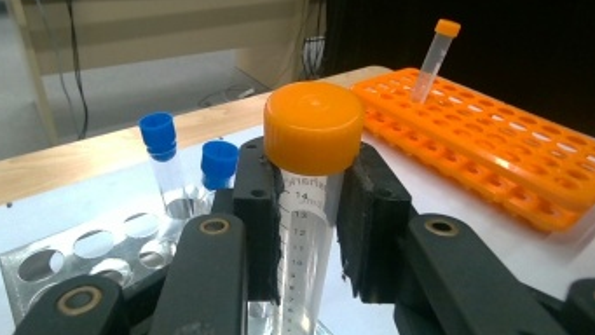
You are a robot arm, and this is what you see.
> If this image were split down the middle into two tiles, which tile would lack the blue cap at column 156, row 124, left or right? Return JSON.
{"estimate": "right"}
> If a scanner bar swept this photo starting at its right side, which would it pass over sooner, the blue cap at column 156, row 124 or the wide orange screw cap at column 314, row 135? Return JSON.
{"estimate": "the wide orange screw cap"}
